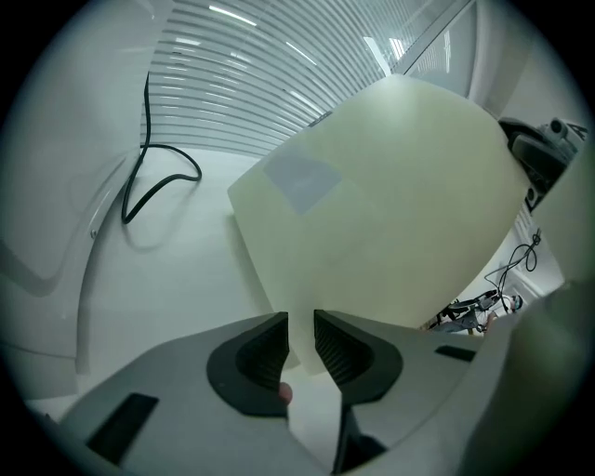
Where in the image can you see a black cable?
[156, 178]

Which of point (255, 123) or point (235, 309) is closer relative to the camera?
point (235, 309)

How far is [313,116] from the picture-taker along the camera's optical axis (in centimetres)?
37.3

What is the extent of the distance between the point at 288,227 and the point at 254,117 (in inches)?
14.66

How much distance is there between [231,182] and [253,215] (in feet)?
0.539

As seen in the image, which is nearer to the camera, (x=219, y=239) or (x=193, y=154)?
(x=219, y=239)

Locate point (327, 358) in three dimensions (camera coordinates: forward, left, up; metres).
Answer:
(0.084, -0.021, -0.087)

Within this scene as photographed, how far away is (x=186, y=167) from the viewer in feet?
0.704

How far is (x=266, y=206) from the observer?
146 mm

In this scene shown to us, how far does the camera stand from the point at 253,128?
1.059ft

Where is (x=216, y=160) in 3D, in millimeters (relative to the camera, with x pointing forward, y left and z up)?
(280, 196, 190)

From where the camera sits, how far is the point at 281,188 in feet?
0.458

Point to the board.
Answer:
(390, 205)

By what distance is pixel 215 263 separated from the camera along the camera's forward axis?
0.152 metres

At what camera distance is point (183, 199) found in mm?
175

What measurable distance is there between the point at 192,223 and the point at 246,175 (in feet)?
0.322

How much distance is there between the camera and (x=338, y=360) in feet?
0.235
